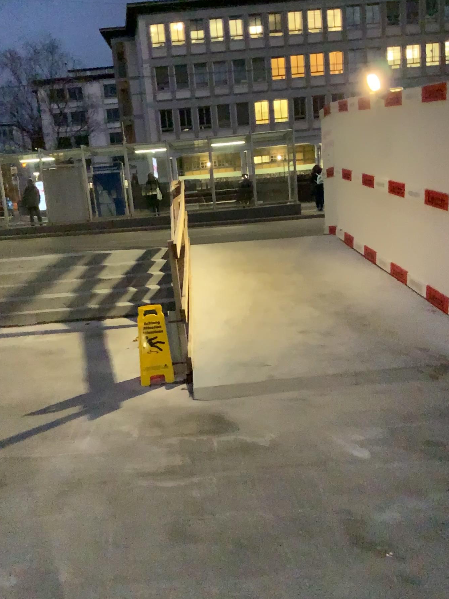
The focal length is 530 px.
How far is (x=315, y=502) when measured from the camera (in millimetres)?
2513

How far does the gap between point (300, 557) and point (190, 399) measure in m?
1.78

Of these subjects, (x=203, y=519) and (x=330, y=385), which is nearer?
(x=203, y=519)

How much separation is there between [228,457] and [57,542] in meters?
1.01

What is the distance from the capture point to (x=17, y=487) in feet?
9.34

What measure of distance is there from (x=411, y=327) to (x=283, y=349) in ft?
4.09

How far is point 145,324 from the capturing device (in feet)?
14.7

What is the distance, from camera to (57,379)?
4.57 m

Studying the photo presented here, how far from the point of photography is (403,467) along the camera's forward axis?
2.76 metres

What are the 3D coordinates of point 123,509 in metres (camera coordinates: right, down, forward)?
(-0.49, 1.02, 2.56)

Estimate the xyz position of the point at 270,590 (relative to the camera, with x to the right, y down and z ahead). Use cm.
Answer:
(18, 110, 201)

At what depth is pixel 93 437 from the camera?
336cm

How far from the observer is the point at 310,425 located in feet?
10.9

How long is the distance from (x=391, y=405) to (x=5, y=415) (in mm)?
2729

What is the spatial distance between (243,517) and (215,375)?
1780mm

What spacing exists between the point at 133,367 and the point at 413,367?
92.7 inches

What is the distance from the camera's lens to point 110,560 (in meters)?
2.22

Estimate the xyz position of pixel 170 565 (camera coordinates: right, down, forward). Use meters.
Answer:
(-0.22, 1.08, 2.16)

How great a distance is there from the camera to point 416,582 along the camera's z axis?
2.00 meters
